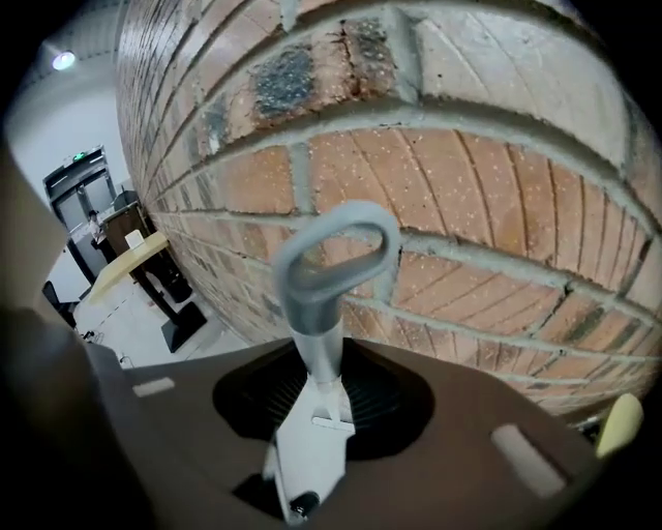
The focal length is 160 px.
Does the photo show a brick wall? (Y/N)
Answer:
Y
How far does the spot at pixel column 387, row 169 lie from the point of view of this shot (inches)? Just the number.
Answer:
2.5
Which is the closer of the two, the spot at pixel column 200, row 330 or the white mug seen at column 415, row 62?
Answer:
Not visible
